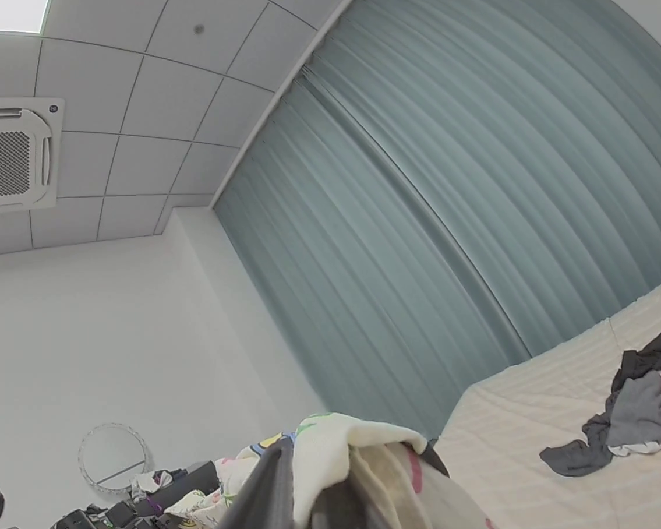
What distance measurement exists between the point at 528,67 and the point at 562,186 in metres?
0.669

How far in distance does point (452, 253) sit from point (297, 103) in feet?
5.347

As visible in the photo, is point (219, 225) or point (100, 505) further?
point (219, 225)

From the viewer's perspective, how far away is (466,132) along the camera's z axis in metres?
1.613

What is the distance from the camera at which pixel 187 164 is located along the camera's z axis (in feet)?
7.801

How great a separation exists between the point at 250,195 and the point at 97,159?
4.397 ft

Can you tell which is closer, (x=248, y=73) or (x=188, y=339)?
(x=248, y=73)

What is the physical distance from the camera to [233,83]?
1.979 meters

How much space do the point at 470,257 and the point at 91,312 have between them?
280.5 centimetres

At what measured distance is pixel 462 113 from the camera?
1.604 meters

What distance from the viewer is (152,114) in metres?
1.769

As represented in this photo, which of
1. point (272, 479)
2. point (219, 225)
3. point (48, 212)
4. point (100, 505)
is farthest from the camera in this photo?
point (219, 225)

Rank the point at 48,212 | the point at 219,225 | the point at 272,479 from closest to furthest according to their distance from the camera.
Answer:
the point at 272,479 < the point at 48,212 < the point at 219,225

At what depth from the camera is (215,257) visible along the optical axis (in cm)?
269.9

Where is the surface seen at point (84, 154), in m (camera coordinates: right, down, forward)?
(-1.689, -0.811, 1.629)

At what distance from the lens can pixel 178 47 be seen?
58.78 inches

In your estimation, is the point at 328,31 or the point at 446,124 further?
the point at 328,31

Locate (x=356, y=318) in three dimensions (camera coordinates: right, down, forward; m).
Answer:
(0.197, 0.394, 2.203)

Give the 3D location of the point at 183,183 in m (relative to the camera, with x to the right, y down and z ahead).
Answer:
(-1.333, -0.765, 2.525)

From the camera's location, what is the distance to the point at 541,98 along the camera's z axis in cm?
134.7

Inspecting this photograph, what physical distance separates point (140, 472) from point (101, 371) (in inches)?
31.62

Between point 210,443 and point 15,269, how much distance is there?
220.3 cm

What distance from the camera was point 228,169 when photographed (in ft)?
9.035
